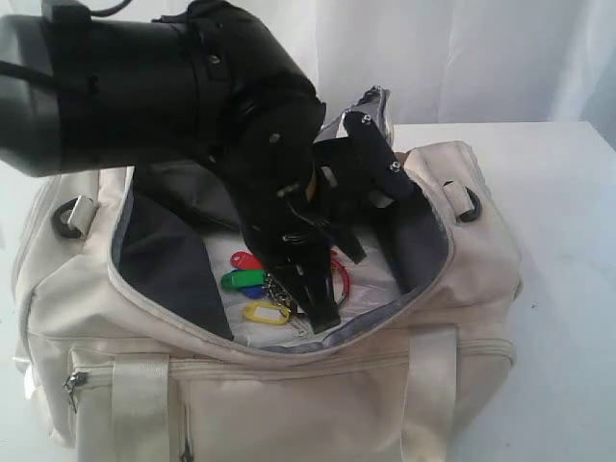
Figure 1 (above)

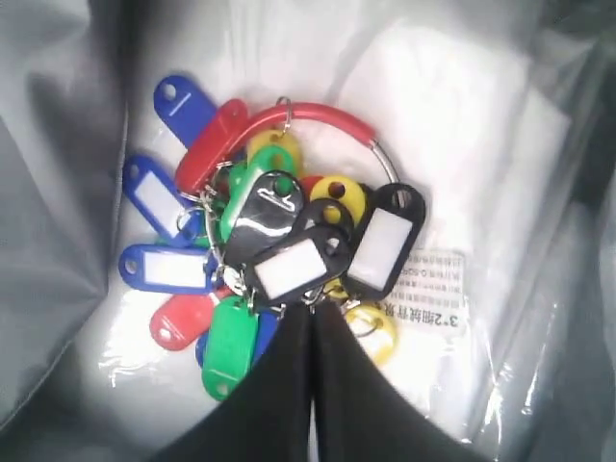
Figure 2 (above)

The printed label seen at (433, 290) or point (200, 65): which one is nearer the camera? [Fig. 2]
I'd say the printed label seen at (433, 290).

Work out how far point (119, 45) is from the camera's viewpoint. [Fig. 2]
About 0.198 m from the camera.

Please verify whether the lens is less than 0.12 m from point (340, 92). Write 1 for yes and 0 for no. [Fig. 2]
0

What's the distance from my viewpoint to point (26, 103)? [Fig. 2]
Estimated at 0.171 m.

